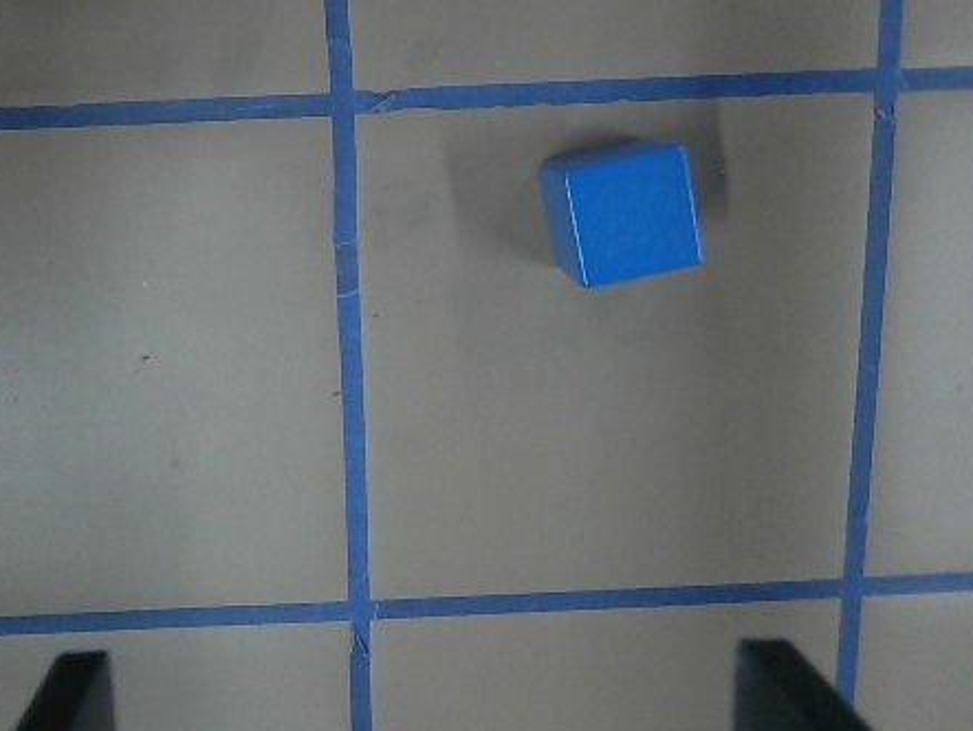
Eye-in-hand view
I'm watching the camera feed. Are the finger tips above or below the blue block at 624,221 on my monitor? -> below
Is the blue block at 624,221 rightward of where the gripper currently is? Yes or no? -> yes
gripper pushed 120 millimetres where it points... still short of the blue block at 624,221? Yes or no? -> yes
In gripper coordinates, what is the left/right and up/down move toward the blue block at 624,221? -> 100 millimetres to the right and 61 millimetres up
